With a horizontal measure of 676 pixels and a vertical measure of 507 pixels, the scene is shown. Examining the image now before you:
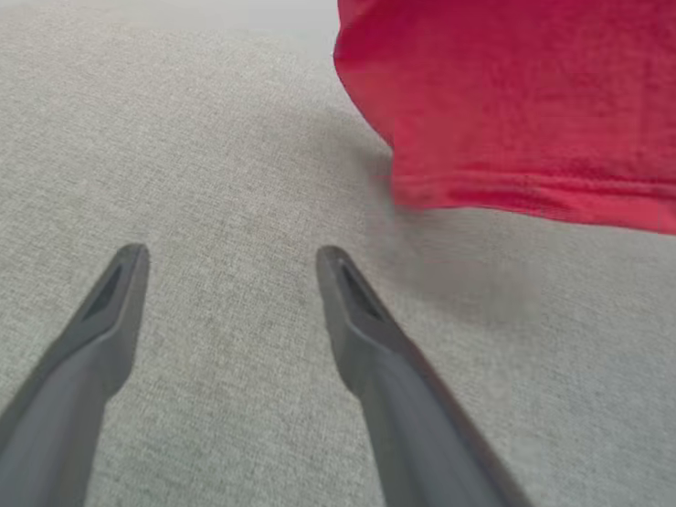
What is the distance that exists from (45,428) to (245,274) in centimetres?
13.0

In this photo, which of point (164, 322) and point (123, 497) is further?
point (164, 322)

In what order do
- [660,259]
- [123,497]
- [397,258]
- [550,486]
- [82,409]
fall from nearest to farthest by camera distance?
[82,409], [123,497], [550,486], [397,258], [660,259]

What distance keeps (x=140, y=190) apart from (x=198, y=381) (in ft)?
0.32

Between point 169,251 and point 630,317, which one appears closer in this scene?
point 169,251

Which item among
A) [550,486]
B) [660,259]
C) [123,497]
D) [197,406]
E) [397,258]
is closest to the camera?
[123,497]

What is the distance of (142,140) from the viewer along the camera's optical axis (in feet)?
0.73

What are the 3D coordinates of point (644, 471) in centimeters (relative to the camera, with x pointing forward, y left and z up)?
(19.4, -11.5, -8.3)

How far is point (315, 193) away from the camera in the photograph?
23.9cm

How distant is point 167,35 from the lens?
1.105 ft

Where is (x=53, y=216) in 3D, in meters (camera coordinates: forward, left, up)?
(0.171, 0.120, 0.015)

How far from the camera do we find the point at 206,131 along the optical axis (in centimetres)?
24.6

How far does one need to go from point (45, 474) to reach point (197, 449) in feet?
0.30

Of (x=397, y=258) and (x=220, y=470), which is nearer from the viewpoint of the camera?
(x=220, y=470)

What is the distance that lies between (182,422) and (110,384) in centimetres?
7.4

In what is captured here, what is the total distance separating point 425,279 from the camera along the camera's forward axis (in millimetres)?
223

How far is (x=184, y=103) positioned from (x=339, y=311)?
0.22 meters

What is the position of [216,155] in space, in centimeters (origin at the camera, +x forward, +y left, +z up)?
(23.3, 6.5, 5.3)

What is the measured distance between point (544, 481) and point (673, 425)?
3.10 inches

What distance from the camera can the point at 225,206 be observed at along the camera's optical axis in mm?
209

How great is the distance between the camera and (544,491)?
174 mm

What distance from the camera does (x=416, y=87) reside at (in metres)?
0.21

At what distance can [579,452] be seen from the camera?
0.622ft
